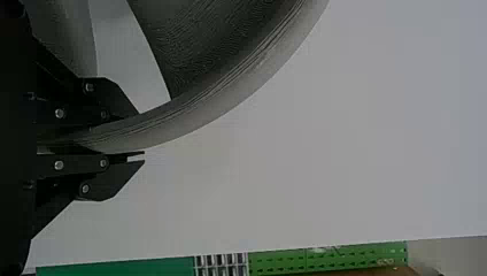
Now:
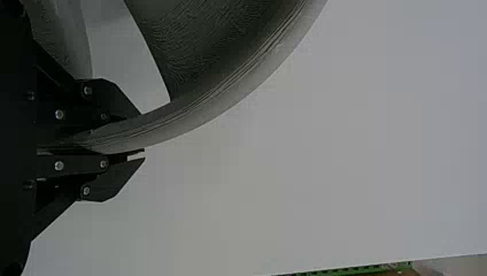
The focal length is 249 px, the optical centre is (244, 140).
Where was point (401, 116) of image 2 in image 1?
[394, 118]
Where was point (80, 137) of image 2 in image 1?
on the gripper
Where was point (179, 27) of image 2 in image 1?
moved
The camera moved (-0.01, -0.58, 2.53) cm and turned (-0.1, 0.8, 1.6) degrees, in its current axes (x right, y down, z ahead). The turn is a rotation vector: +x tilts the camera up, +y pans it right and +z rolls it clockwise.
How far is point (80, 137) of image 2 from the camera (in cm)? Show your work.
Match in image 1: it moves with the camera, so can't triangulate
Estimated depth ≈ 10.8 cm
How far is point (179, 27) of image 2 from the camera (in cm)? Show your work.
Match in image 1: it moved, so can't triangulate
Estimated depth ≈ 12.0 cm
